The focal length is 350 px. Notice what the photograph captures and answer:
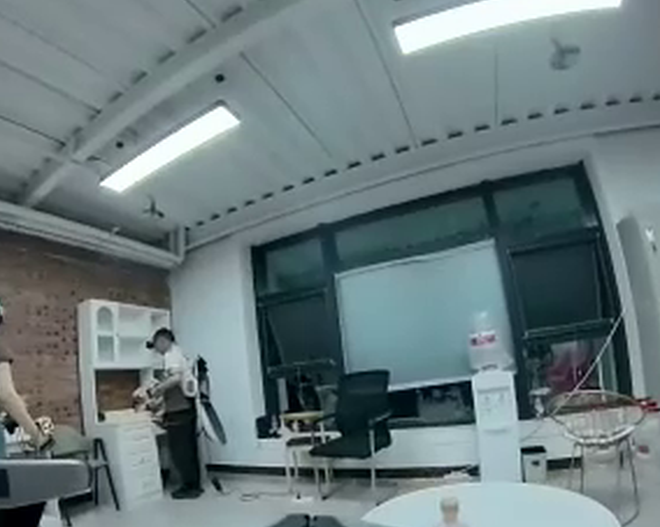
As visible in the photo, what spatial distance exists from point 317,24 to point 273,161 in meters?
1.400

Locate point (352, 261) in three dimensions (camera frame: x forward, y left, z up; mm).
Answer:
(3726, -230, 28)

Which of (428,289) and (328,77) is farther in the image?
(428,289)

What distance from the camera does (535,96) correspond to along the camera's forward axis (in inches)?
101.47

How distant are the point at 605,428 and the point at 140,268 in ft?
15.593

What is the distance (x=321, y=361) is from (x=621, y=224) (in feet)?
9.527

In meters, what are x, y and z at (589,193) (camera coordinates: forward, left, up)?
(2.857, -2.311, 0.722)

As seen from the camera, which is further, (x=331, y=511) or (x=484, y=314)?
(x=484, y=314)

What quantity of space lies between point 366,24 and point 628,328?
2.901 m

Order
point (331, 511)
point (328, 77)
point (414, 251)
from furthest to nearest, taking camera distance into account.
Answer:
point (414, 251)
point (328, 77)
point (331, 511)

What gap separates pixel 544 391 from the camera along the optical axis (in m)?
2.643

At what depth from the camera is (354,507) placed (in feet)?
6.617

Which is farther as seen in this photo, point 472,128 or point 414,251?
point 414,251

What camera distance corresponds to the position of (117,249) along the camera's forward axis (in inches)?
129.84

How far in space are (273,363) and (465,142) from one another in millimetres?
2905

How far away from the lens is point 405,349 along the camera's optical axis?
10.626 ft

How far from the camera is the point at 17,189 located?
262.5 centimetres

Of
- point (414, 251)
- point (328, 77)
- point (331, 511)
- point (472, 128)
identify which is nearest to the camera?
point (331, 511)

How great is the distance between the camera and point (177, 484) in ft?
9.386

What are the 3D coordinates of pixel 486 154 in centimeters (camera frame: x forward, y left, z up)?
(296.4, -133.7, 97.6)

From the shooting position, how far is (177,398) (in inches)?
112.38

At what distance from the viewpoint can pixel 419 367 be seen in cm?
314.2

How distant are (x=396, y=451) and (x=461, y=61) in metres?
3.041
